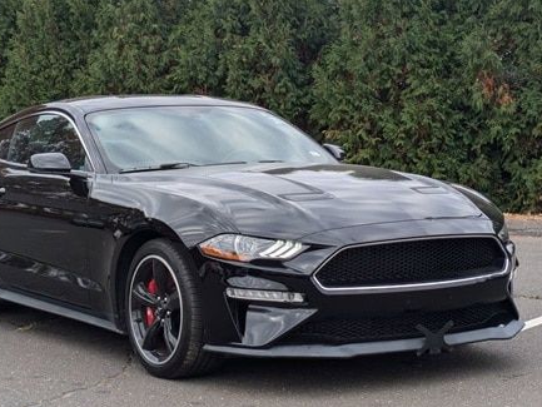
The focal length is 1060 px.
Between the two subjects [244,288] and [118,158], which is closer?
[244,288]

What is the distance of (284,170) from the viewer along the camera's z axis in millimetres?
6203

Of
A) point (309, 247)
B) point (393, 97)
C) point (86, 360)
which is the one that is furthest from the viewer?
point (393, 97)

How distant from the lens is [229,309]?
5.21 metres

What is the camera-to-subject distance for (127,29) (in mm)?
16774

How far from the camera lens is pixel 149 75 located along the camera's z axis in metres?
16.6

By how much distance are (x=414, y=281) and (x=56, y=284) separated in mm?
2340

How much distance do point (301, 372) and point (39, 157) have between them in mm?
2064

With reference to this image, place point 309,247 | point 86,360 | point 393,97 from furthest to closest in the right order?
1. point 393,97
2. point 86,360
3. point 309,247

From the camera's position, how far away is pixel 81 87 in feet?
57.8

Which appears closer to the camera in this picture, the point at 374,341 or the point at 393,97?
the point at 374,341

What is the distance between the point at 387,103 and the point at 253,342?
32.0 ft

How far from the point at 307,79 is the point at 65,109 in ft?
29.4

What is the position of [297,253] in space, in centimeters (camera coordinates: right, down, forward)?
(13, 24, 513)

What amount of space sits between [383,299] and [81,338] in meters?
2.40

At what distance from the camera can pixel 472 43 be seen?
13811mm

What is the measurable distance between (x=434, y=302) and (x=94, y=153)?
2362mm

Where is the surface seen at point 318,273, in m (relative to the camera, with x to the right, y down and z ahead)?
(0.23, 0.34, 5.11)

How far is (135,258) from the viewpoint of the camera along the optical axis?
5.73 metres

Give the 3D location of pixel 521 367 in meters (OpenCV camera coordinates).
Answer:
(1.33, 0.87, 5.76)

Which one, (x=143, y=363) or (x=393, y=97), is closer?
(x=143, y=363)

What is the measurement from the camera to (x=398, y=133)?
558 inches

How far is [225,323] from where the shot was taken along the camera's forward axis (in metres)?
5.23
